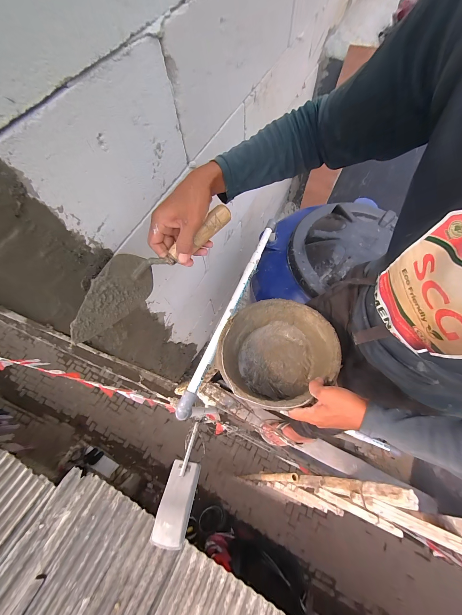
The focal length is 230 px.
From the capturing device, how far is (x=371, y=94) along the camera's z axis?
27.1 centimetres

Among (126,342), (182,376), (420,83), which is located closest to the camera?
(420,83)

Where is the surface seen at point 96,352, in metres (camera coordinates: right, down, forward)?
(-0.287, 0.095, 0.485)

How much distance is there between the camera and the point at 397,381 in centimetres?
45.4

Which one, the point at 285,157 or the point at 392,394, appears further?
the point at 392,394

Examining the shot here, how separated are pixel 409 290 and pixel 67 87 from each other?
1.530 feet

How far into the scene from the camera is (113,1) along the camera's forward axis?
0.260 meters

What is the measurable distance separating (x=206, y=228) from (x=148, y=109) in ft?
0.649

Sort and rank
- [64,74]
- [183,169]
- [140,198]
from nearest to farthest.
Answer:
[64,74] < [140,198] < [183,169]

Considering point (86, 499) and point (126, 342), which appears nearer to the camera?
point (126, 342)

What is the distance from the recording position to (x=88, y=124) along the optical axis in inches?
11.38

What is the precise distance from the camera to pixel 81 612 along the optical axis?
1.416m

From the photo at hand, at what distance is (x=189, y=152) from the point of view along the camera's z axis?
1.586ft

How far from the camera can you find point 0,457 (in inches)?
71.02

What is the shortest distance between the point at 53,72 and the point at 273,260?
65.4cm

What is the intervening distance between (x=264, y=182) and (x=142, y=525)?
7.473ft

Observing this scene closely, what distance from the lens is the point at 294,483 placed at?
5.164 ft

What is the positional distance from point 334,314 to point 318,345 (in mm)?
92

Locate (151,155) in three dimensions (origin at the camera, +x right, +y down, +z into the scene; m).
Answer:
(-0.139, -0.267, 0.398)

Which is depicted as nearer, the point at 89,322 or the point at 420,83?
the point at 420,83

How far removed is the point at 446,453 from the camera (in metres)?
0.292

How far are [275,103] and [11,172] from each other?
2.628 ft

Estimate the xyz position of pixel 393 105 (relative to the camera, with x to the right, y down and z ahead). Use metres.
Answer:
(0.188, -0.235, 0.264)
